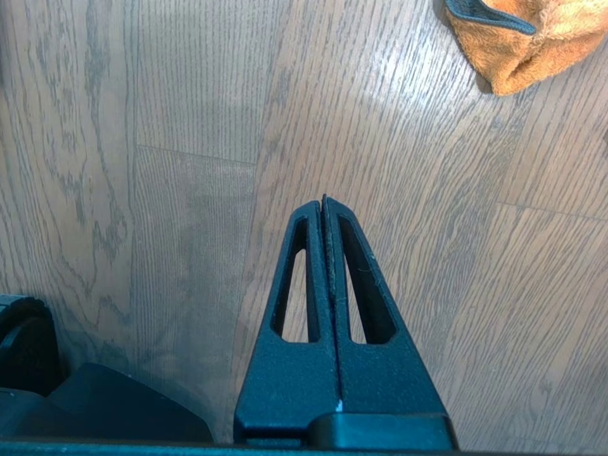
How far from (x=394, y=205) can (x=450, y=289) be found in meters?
0.125

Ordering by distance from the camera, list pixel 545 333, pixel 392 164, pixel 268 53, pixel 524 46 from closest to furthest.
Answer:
1. pixel 524 46
2. pixel 268 53
3. pixel 392 164
4. pixel 545 333

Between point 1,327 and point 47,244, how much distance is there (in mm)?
101

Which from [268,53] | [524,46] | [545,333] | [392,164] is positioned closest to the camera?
[524,46]

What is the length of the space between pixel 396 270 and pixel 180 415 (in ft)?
1.066

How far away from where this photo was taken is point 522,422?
553 millimetres

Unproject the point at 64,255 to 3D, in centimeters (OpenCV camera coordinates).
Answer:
(-27.9, 3.2, 46.2)

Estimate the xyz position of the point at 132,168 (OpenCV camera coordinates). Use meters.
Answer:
(-0.182, -0.064, 0.423)

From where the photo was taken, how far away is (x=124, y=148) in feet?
1.362

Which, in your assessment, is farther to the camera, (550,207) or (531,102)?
(550,207)

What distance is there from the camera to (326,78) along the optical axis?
389 millimetres

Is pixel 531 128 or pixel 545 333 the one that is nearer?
pixel 531 128

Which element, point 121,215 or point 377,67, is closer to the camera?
point 377,67

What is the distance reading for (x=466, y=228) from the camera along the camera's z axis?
0.447m

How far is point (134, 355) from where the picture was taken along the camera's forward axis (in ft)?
1.678

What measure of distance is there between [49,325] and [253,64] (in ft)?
1.282

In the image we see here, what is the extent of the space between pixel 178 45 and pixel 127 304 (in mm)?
300

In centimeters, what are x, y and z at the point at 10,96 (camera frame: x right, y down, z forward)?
(-29.8, -13.3, 39.8)

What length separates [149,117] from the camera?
0.404 metres

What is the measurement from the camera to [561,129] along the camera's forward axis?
0.408 metres

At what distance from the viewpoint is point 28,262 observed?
46.6cm

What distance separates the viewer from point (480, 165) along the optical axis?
0.421 m

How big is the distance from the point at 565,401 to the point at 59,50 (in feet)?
2.351
